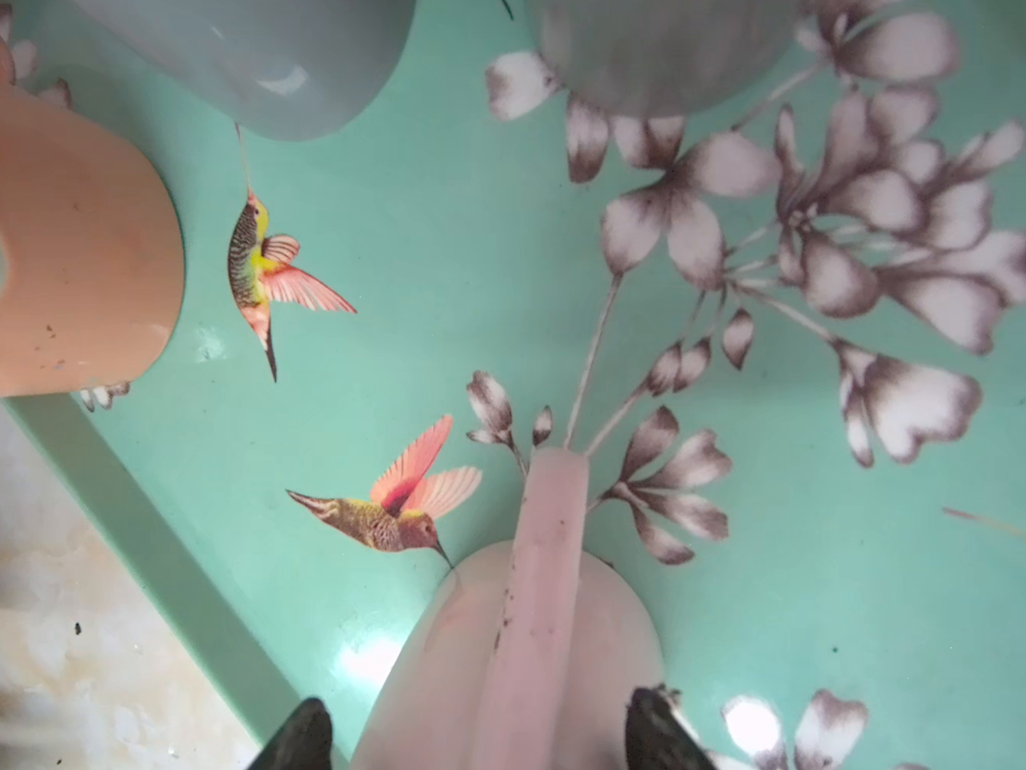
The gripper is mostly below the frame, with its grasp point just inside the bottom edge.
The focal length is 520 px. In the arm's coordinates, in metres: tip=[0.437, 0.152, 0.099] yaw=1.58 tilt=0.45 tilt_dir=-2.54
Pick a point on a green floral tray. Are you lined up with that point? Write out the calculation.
Green floral tray: at (922, 244)
Going straight down, the gripper lands at: (469, 721)
Gap right in the image ≈ 0.102 m
Gap up in the image ≈ 0.090 m
Image right, in the arm's axes = (cos(yaw), sin(yaw)) = (cos(1.58), sin(1.58)) = (-0.009, 1.000)
Image up, in the arm's axes = (-sin(yaw), cos(yaw)) = (-1.000, -0.009)
Move = gap right × image right + gap up × image up = 0.102 × (-0.009, 1.000) + 0.090 × (-1.000, -0.009) = (-0.091, 0.101) m
Target = tip + move = (0.437, 0.152) + (-0.091, 0.101) = (0.346, 0.253) m
Distance to move = √((-0.091)² + 0.101²) = 0.136 m
Lined up (within 0.02 m)? 0.136 ≥ 0.02, so no
